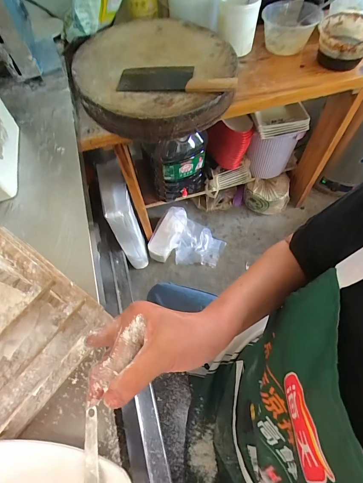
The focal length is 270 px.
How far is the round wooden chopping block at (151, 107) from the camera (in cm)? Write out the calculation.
Edges: (71, 73), (236, 73)
Real size ≈ 41.6 cm
Size in pixels = 236 − 71 = 165 px
Distance = focal length × real size ÷ size in pixels = 270 × 41.6 ÷ 165 = 68.1 cm
